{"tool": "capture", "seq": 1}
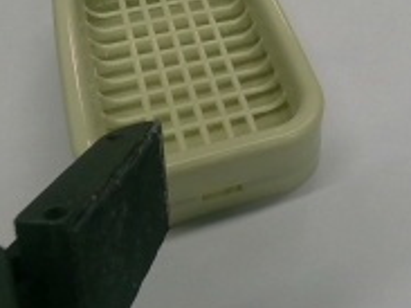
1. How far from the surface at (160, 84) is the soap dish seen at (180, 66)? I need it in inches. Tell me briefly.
It's about 0.4 inches.
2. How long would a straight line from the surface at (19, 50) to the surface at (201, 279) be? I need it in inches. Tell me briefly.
Roughly 5.3 inches.
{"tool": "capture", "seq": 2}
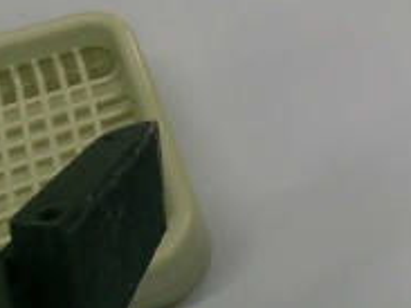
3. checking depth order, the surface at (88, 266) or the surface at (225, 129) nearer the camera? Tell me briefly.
It looks like the surface at (88, 266) is nearer.
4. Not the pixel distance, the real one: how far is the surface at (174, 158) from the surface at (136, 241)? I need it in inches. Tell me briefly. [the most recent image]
Straight line: 3.4 inches.
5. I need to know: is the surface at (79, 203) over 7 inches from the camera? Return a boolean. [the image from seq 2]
False
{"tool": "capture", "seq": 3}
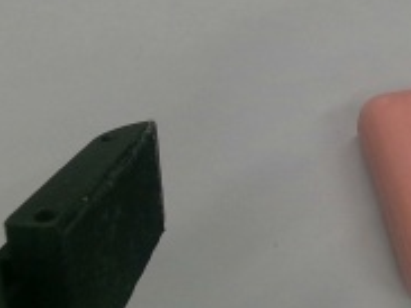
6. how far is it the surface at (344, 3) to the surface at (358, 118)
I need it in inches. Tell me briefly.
It comes to 3.3 inches.
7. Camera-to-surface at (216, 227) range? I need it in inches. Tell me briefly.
The camera is 7.5 inches from the surface at (216, 227).
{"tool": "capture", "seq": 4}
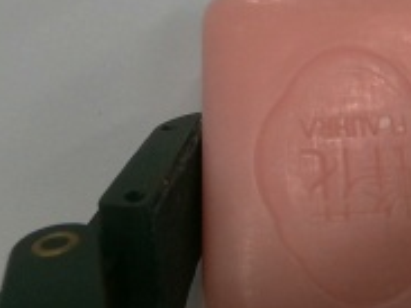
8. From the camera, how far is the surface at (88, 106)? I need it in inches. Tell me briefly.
That's 4.7 inches.
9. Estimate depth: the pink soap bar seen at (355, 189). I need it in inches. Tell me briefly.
2.9 inches from the camera.
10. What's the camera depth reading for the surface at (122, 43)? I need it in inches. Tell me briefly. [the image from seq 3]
9.6 inches, roughly.
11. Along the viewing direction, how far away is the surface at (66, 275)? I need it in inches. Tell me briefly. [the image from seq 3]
2.8 inches.
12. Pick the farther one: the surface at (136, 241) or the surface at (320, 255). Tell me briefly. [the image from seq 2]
That's the surface at (320, 255).
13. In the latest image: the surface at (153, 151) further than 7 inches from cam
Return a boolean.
False
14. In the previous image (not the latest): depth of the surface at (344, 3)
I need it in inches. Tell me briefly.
That's 9.5 inches.
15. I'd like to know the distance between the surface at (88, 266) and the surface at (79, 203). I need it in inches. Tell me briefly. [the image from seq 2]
I get 0.4 inches.
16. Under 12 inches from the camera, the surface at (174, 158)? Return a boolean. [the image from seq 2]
True
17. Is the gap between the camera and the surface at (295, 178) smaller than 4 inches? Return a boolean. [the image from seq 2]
False
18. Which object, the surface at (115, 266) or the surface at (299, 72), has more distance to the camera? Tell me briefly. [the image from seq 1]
The surface at (299, 72) is farther.
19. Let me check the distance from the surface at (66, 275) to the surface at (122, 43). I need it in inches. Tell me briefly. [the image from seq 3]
Just about 7.4 inches.
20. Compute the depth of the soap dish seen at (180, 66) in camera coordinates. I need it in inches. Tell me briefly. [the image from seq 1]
Roughly 7.7 inches.
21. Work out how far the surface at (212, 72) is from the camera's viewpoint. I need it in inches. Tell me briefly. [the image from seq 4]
Roughly 3.3 inches from the viewpoint.
